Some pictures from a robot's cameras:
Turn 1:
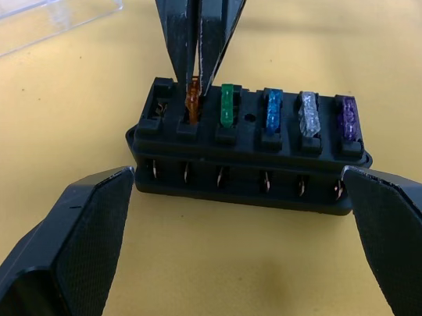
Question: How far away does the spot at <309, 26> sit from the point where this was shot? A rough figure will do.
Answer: Around 0.21 m

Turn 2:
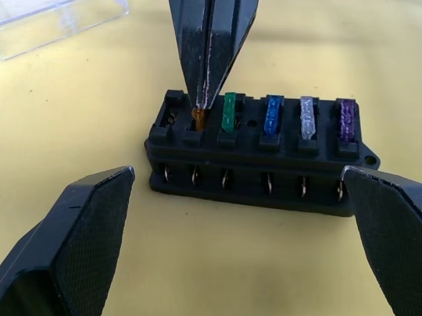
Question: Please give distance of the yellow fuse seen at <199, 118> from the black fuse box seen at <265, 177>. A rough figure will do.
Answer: Around 0.04 m

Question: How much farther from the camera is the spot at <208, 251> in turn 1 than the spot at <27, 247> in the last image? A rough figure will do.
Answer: 0.06 m

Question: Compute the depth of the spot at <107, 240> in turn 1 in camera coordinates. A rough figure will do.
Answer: Around 0.08 m

